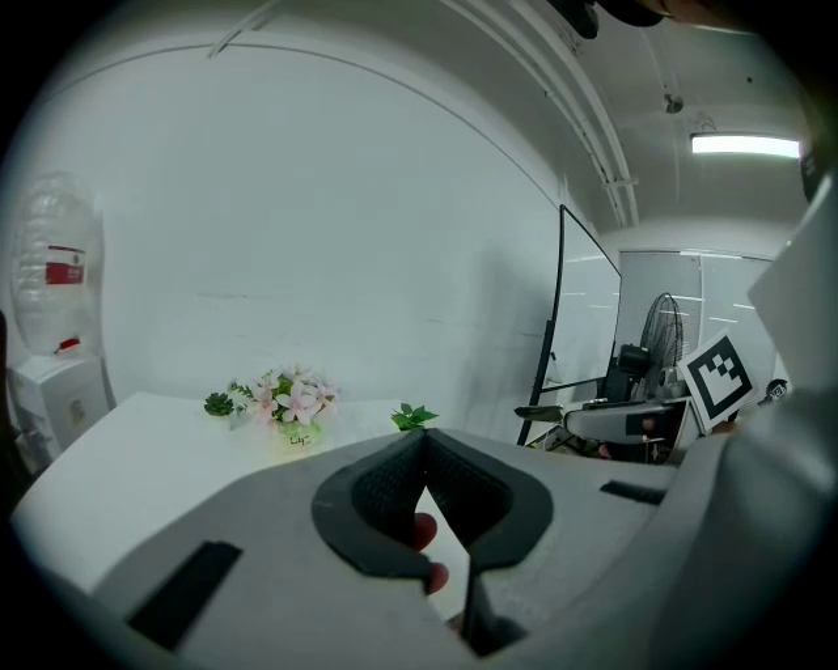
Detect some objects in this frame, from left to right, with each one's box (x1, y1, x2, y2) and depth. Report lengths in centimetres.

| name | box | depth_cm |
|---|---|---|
| small green plant | [392, 403, 439, 432] | 45.8 |
| whiteboard | [543, 208, 621, 389] | 96.4 |

